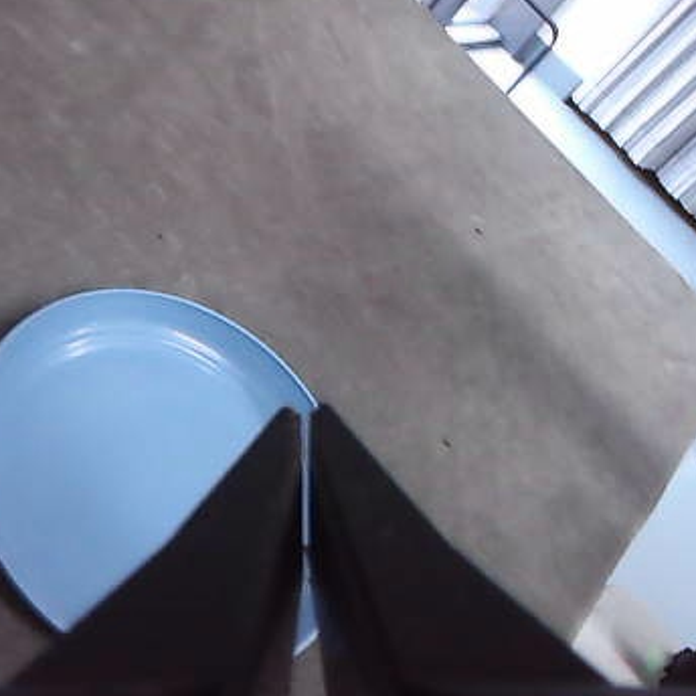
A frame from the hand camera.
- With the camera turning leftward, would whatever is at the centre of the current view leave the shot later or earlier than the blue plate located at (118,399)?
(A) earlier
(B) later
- (A)
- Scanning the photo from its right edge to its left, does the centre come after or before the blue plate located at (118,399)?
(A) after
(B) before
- (B)
